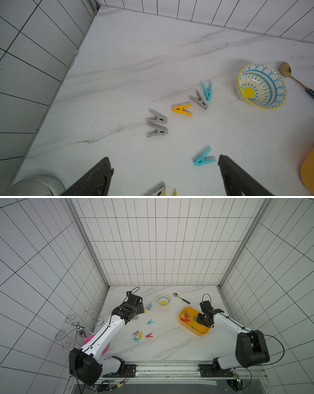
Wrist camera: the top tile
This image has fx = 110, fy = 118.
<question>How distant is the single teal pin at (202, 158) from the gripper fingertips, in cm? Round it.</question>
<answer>21 cm.</answer>
